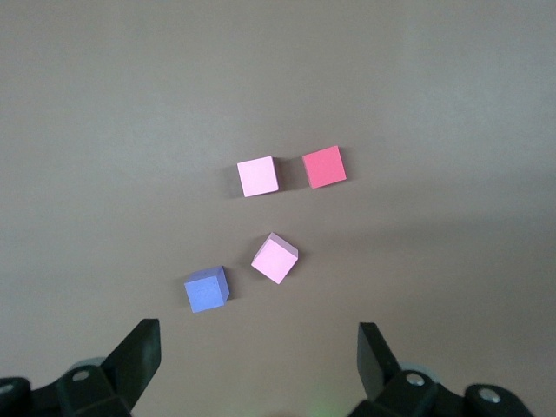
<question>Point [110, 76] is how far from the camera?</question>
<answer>0.612 meters</answer>
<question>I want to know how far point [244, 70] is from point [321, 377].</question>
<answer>0.624 meters</answer>
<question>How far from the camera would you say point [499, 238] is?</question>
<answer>0.649 meters</answer>
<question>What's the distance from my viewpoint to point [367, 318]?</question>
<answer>0.676 meters</answer>
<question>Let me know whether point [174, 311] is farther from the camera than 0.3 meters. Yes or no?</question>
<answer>yes</answer>
